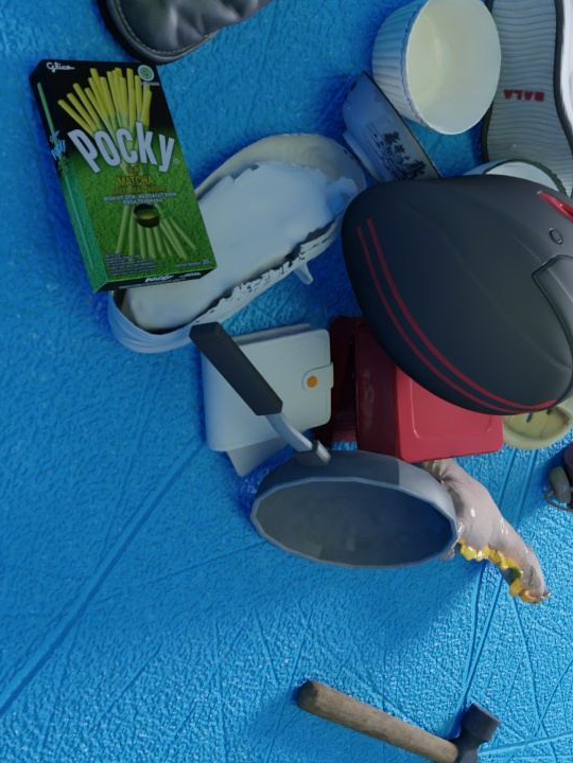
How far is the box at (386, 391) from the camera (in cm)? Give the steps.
Opposite edges: (333, 380), (502, 419)
True size parallel to the image plane ~ 15.8 cm
Size in pixels = sqrt((502 - 333)**2 + (419 - 380)**2) = 173 px
Focal length ~ 970 px
Distance from the camera = focal length * true size / size in pixels = 970 * 15.8 / 173 = 88.6 cm
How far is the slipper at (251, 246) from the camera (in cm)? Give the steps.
Opposite edges: (326, 137), (150, 353)
True size parallel to the image plane ~ 21.0 cm
Size in pixels = sqrt((326 - 150)**2 + (353 - 137)**2) = 279 px
Distance from the camera = focal length * true size / size in pixels = 970 * 21.0 / 279 = 73.0 cm
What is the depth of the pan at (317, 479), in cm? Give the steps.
Opposite edges: (192, 336), (456, 527)
True size parallel to the image plane ~ 25.8 cm
Size in pixels = sqrt((456 - 192)**2 + (527 - 336)**2) = 326 px
Distance from the camera = focal length * true size / size in pixels = 970 * 25.8 / 326 = 76.8 cm
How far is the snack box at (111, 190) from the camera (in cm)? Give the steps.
Opposite edges: (87, 60), (155, 284)
True size parallel to the image plane ~ 15.5 cm
Size in pixels = sqrt((155 - 87)**2 + (284 - 60)**2) = 234 px
Distance from the camera = focal length * true size / size in pixels = 970 * 15.5 / 234 = 64.3 cm
